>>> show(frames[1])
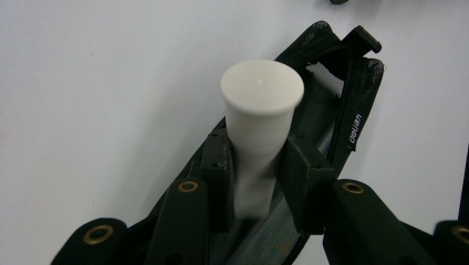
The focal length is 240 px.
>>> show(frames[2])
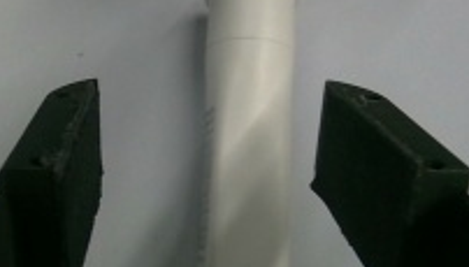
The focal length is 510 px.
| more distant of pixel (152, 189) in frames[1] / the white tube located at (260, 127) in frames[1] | pixel (152, 189) in frames[1] |
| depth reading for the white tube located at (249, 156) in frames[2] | 5 inches |
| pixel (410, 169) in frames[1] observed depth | 8 inches |
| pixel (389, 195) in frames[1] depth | 7 inches |
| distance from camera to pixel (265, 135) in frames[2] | 5 inches |
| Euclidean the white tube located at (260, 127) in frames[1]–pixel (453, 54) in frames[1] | 10 inches |
